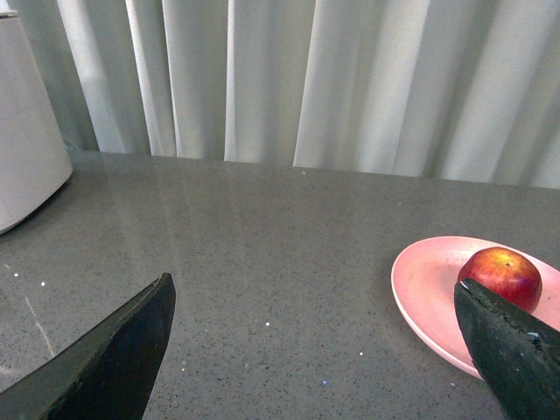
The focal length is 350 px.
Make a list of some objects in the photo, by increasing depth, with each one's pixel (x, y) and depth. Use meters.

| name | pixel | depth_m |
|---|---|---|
| red apple | [504, 271] | 0.361 |
| pink plate | [424, 274] | 0.454 |
| white cylindrical container | [35, 162] | 0.554 |
| white curtain | [460, 89] | 0.635 |

